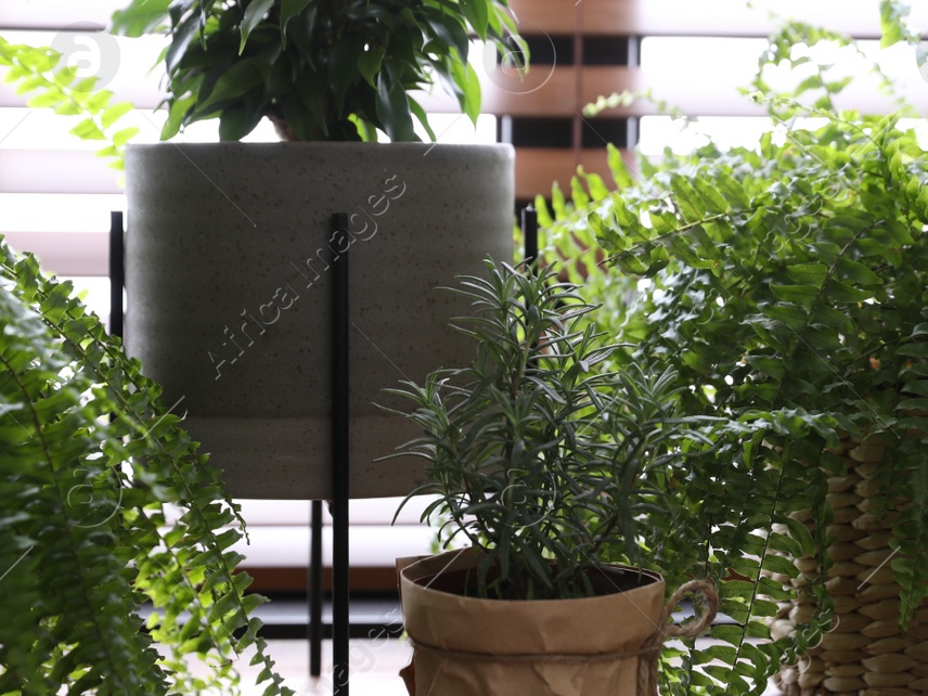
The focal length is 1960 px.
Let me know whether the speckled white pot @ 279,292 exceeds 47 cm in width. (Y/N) N
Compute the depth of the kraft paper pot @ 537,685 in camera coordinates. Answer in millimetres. 934 mm
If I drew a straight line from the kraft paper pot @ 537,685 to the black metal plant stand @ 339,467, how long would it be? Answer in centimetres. 18.4 cm
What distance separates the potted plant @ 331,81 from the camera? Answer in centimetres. 107.4 cm
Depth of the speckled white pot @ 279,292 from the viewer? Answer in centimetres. 104.8 cm
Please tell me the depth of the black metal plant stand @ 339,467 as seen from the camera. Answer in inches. 41.0 in
